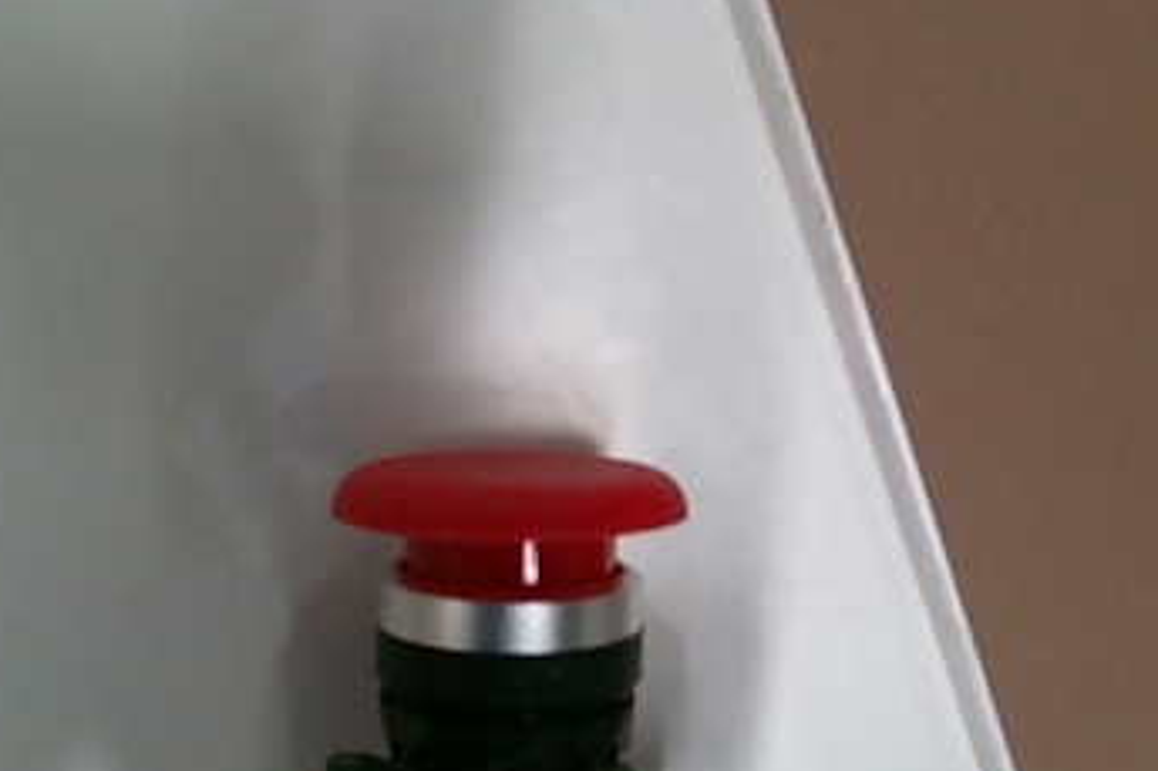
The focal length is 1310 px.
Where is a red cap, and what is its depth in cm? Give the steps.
Location: (503, 526)
Opposite edges: (358, 525), (661, 525)
Size in pixels = 661 − 358 = 303 px
Physical size ≈ 3.3 cm
Depth = focal length × physical size / size in pixels = 1310 × 3.3 / 303 = 14.3 cm
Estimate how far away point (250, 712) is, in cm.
16.3
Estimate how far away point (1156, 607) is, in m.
0.186
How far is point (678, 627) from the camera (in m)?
0.168
